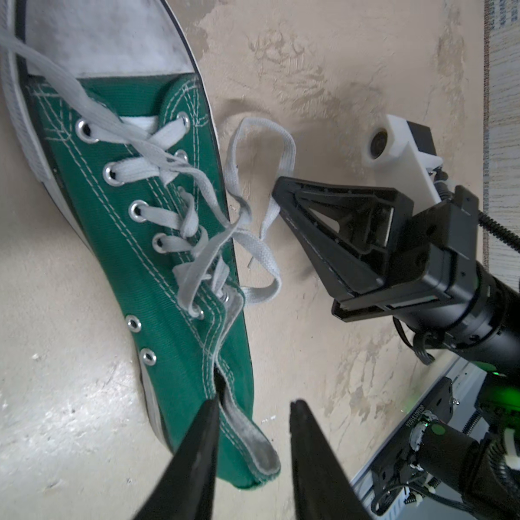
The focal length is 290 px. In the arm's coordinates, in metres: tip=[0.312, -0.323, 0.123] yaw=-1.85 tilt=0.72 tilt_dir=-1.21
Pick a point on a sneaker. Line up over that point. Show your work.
Sneaker: pixel (108, 100)
Where the gripper would land: (180, 353)
Gap right in the picture ~ -0.029 m
Gap up in the picture ~ 0.107 m
Picture right, in the arm's axes = (cos(yaw), sin(yaw)) = (cos(-1.85), sin(-1.85)) = (-0.276, -0.961)
Picture up, in the arm's axes = (-sin(yaw), cos(yaw)) = (0.961, -0.276)
Move = gap right * picture right + gap up * picture up = -0.029 * (-0.276, -0.961) + 0.107 * (0.961, -0.276) = (0.111, -0.002) m
Target = tip + move = (0.312, -0.323) + (0.111, -0.002) = (0.423, -0.325) m
Length of the move = sqrt(0.111**2 + (-0.002)**2) = 0.111 m
Lined up to begin with (within 0.02 m)? 0.111 >= 0.02, so no
